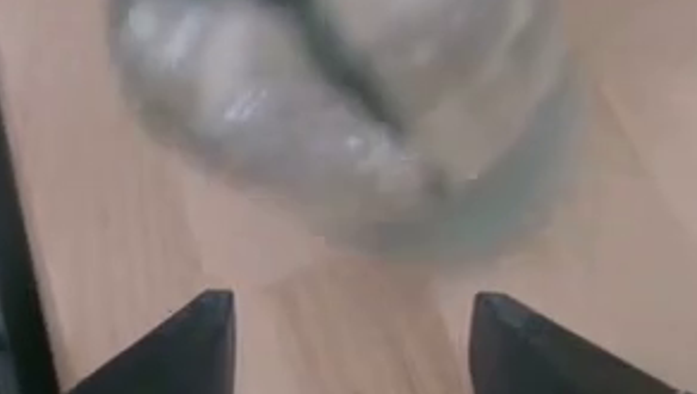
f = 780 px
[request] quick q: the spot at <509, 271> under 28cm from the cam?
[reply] yes
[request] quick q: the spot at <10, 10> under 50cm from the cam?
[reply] yes
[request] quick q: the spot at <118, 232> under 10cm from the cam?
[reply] no
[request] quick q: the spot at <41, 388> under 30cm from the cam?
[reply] yes
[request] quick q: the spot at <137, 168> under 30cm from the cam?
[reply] yes
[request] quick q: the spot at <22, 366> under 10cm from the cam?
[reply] no
